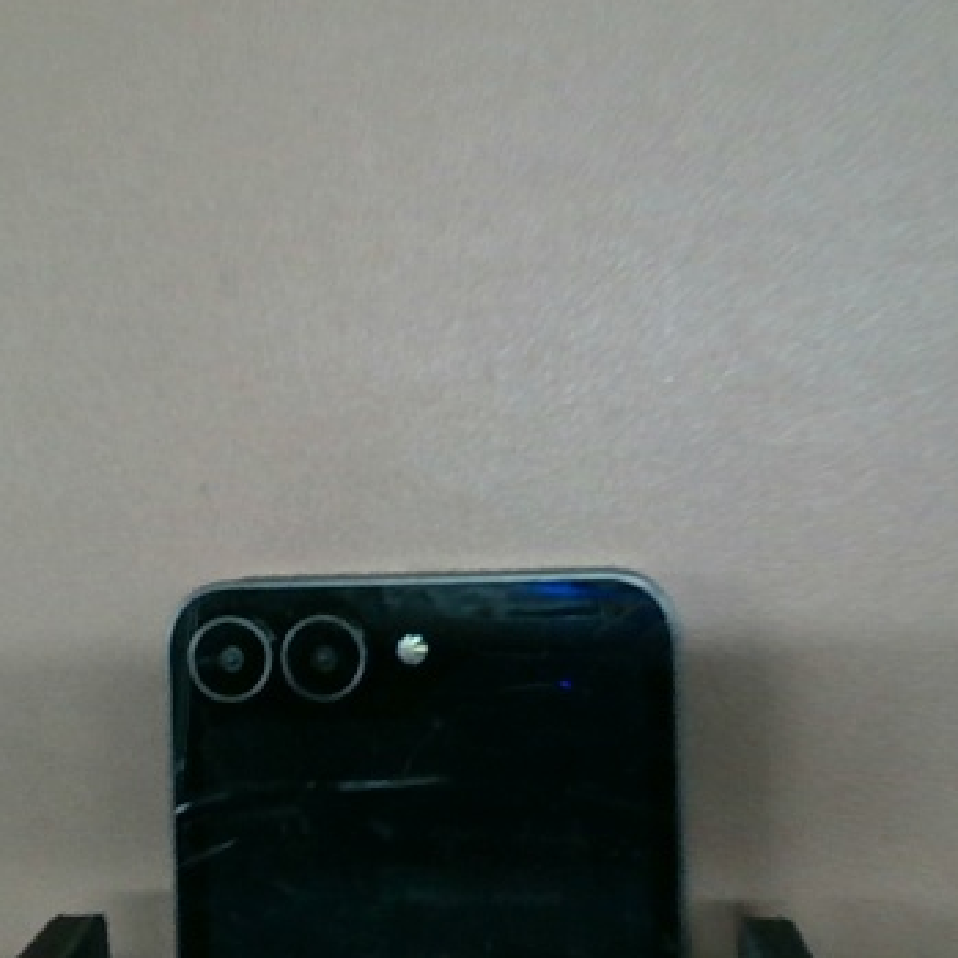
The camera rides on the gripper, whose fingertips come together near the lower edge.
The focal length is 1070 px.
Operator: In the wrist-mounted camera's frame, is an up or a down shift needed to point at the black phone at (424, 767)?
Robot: up
